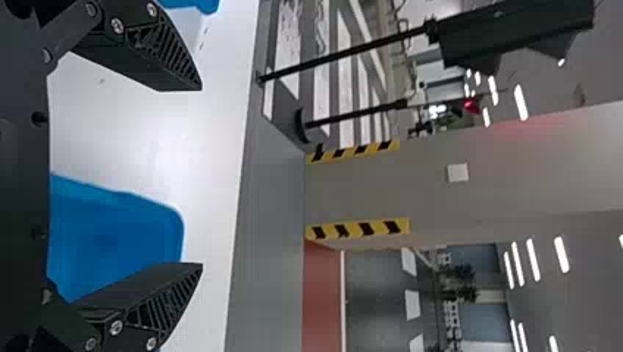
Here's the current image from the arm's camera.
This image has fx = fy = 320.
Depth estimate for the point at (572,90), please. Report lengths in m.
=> 3.87 m
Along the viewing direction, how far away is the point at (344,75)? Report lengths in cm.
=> 428 cm
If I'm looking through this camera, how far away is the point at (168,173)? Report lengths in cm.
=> 44 cm
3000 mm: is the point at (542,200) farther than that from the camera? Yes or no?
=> No
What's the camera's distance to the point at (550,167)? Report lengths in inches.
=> 76 in
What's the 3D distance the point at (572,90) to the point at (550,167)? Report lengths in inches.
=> 109 in
